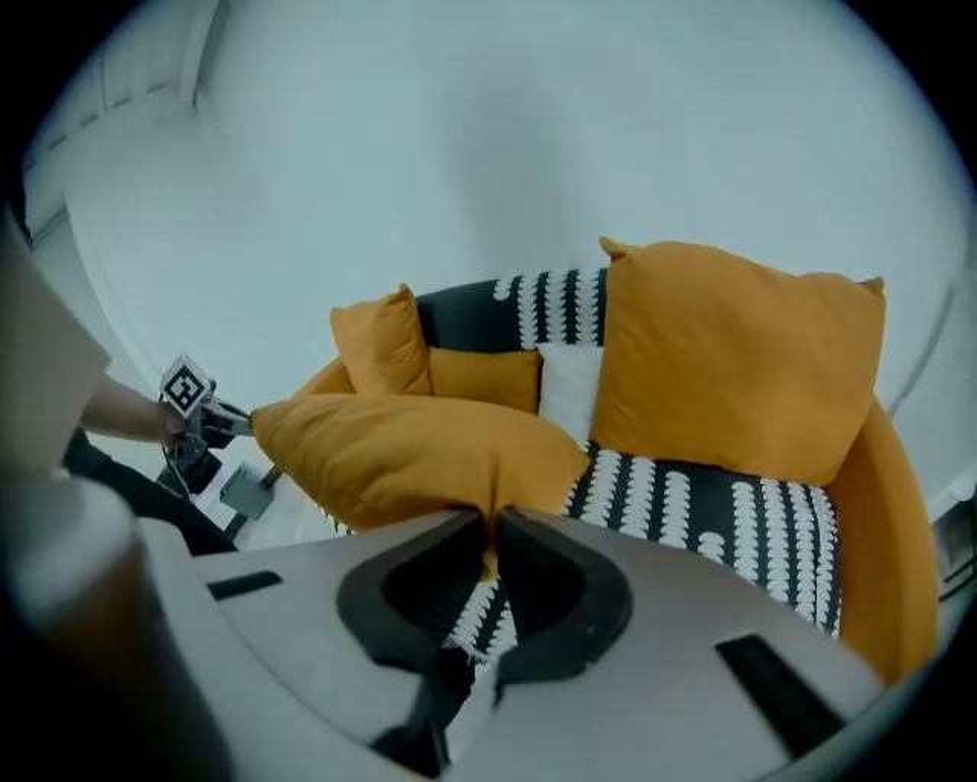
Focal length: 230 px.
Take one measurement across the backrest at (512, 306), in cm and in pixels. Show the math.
Real span ≈ 17.9 cm
Edges: (510, 277), (516, 350)
Span in pixels = √((516 - 510)² + (350 - 277)²) = 73 px
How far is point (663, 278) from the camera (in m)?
0.246
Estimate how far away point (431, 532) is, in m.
0.078
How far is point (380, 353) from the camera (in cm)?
61.8
